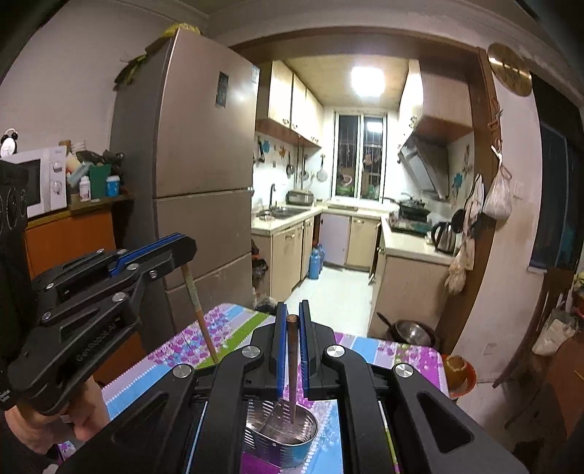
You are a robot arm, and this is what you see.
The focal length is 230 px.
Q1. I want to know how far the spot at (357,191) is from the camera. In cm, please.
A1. 320.0 centimetres.

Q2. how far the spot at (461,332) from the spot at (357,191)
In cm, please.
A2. 259.9 centimetres.

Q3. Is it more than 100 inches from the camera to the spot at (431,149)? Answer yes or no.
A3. No.

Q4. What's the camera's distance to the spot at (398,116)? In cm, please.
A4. 250.6 centimetres.

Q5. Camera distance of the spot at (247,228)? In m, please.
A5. 1.155 metres.

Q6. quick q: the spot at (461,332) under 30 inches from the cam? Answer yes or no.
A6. No.

